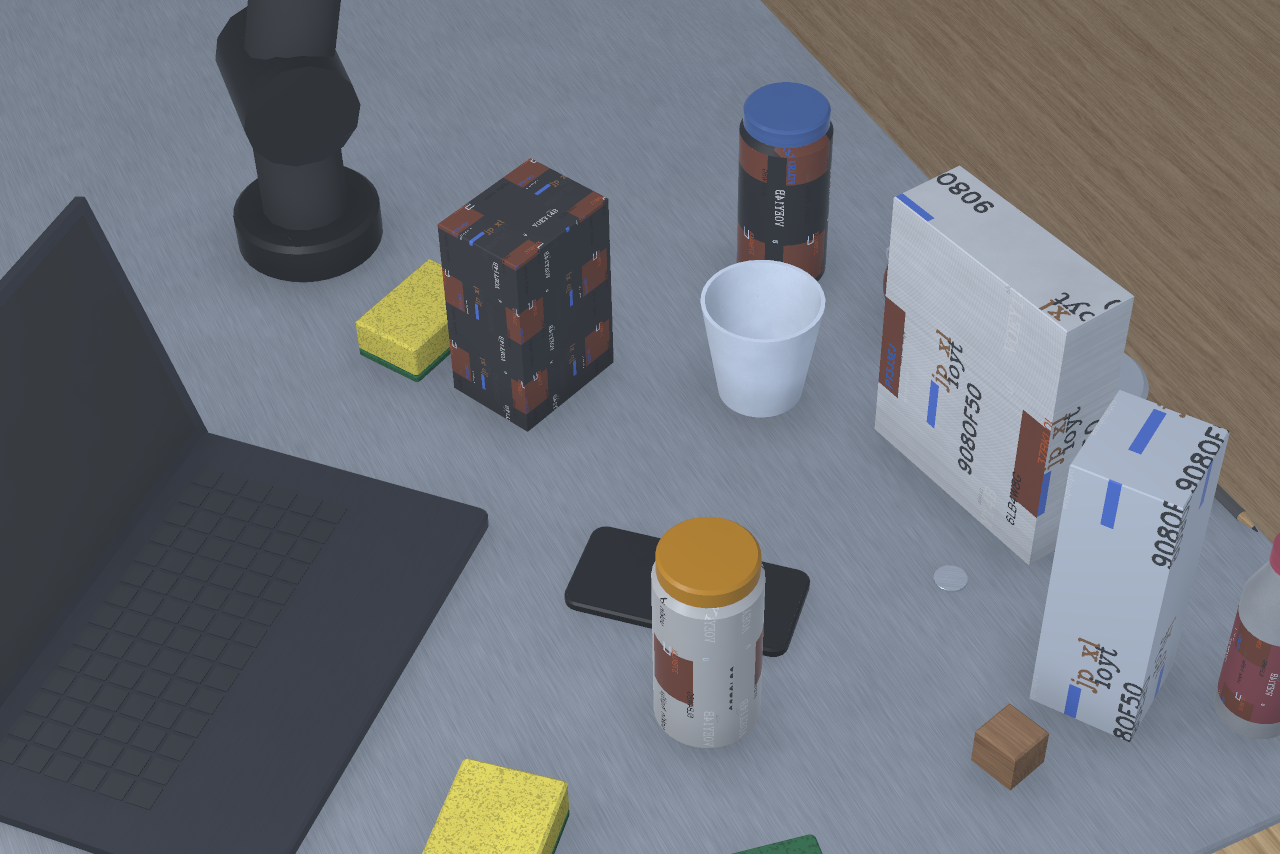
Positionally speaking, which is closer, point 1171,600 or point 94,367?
point 1171,600

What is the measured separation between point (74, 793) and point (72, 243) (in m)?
0.350

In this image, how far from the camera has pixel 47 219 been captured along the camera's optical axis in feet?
5.671

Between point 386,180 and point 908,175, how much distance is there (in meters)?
0.415

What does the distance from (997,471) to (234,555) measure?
50.4cm

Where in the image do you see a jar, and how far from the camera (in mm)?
(707, 631), 1268 mm

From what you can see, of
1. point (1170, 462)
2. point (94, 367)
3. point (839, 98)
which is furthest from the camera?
point (839, 98)

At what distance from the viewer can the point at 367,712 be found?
136.1 cm

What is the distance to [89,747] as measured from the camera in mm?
1344

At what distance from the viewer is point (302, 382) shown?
1.591m

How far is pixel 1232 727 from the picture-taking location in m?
1.354

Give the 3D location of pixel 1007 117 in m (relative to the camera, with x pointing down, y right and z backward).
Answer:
(-0.400, 0.475, -2.852)

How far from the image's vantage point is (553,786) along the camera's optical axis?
4.248ft

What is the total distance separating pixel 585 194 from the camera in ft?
4.910

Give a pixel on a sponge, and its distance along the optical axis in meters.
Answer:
[408,325], 1.584 meters

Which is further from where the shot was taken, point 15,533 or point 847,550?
point 847,550

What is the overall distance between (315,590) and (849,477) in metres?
0.371

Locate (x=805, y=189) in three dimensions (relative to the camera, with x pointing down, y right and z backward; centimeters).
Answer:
(-17.0, 11.8, -157.8)

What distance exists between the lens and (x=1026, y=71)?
9.591 ft
